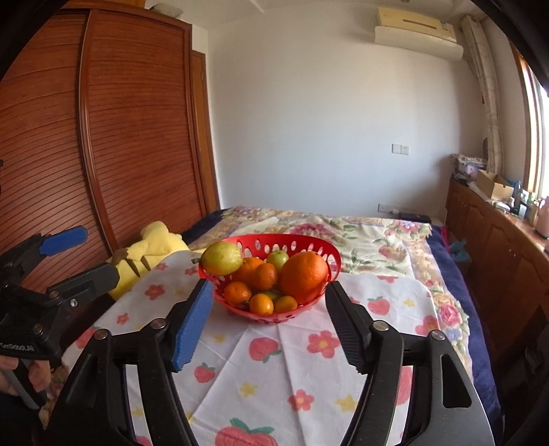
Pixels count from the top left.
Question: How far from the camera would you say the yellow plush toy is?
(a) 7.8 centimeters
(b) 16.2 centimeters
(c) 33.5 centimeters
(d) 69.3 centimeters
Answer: d

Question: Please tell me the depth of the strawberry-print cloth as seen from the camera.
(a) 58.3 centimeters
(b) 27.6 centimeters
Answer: b

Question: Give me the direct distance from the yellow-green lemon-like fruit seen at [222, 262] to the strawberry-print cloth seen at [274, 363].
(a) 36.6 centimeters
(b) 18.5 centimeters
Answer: b

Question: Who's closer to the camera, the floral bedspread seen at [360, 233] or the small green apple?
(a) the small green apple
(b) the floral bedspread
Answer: a

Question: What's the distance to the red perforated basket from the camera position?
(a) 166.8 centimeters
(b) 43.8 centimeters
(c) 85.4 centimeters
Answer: b

